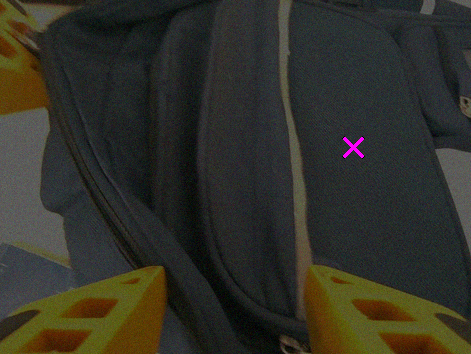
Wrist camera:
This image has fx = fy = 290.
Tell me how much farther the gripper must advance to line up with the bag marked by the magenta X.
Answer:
About 10.9 cm.
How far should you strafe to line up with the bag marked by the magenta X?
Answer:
I'd say 7.6 cm to the right.
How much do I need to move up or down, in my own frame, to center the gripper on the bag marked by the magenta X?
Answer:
Shift 0.3 cm up to line up.
